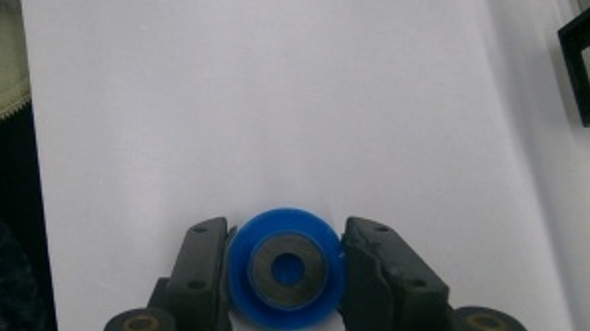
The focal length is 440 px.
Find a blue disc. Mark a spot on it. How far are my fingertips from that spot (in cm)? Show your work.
Where the fingertips would meet: pixel (282, 250), depth ≈ 11.2 cm
Blue disc: pixel (286, 252), depth ≈ 8.9 cm
Ahead = object depth − fingertip depth = 8.9 − 11.2 = -2.3 cm
Right of the fingertips ≈ -0.1 cm
Down from the fingertips ≈ -0.1 cm
Distance = √(ahead² + right² + down²) = √((-2.3)² + (-0.1)² + (-0.1)²) = 2.3 cm
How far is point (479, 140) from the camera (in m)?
0.12
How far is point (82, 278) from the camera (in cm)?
11.1
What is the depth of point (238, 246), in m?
0.09
